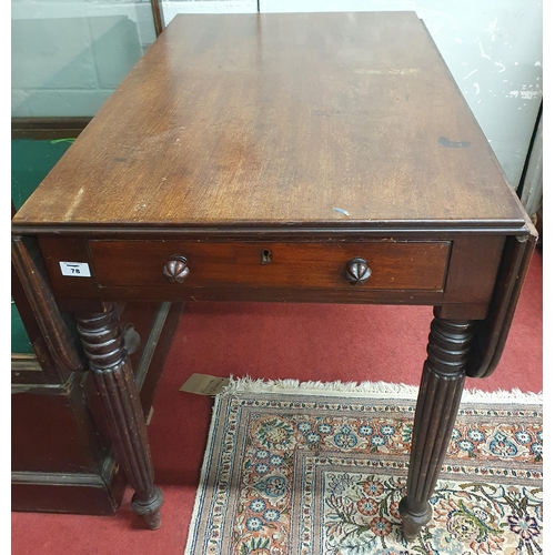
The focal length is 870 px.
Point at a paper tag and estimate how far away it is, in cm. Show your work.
Position in the image: (204, 384)
Opposite edges: (179, 389), (229, 382)
Size in the image = √((229 - 179)² + (389 - 382)²) = 50 px
Actual size ≈ 9.3 cm
Distance = focal length · actual size / size in the image = 870 · 9.3 / 50 = 161.8 cm
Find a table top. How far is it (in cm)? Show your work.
Position in the image: (283, 132)
Opposite edges: (61, 159), (478, 128)
Size in the image = √((478 - 61)² + (159 - 128)²) = 418 px
Actual size ≈ 54.8 cm
Distance = focal length · actual size / size in the image = 870 · 54.8 / 418 = 114.1 cm
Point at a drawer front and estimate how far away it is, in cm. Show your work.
Position in the image: (272, 263)
Opposite edges: (92, 260), (445, 266)
Size in the image = √((445 - 92)² + (266 - 260)²) = 353 px
Actual size ≈ 41.9 cm
Distance = focal length · actual size / size in the image = 870 · 41.9 / 353 = 103.3 cm
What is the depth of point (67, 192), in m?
1.062
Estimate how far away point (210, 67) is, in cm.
136.0
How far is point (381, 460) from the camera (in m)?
1.450
